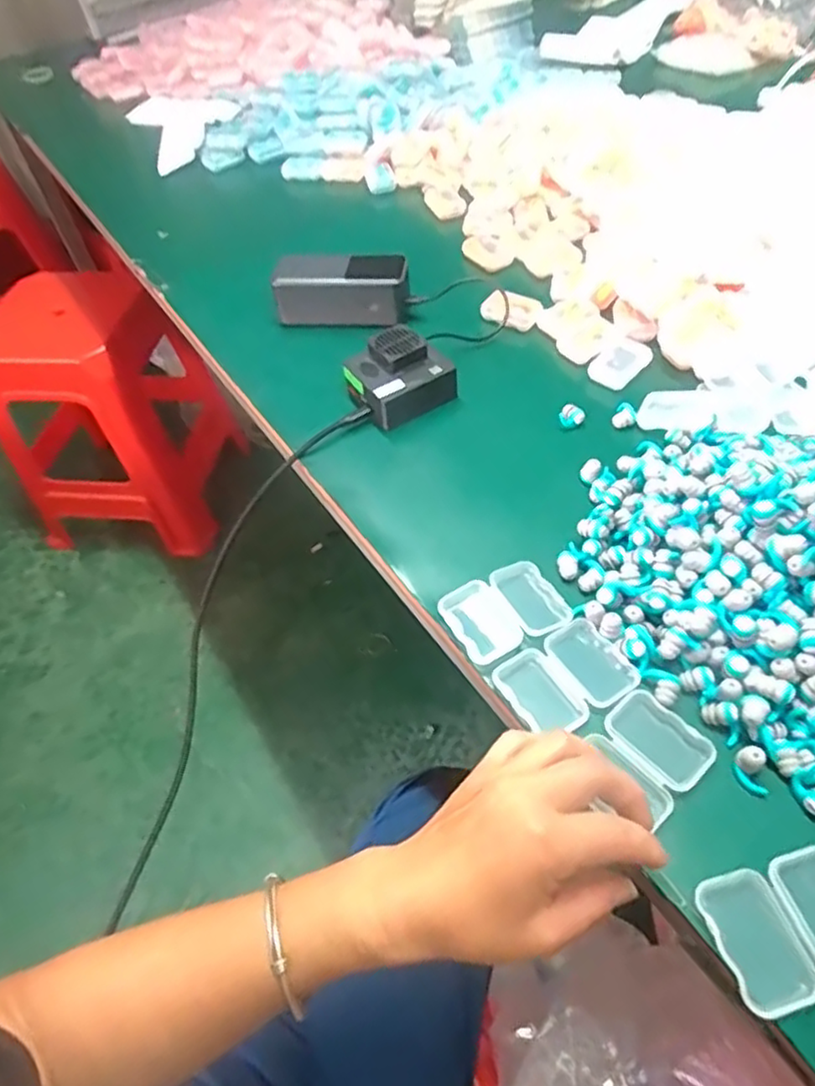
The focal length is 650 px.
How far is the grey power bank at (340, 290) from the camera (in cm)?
64.0
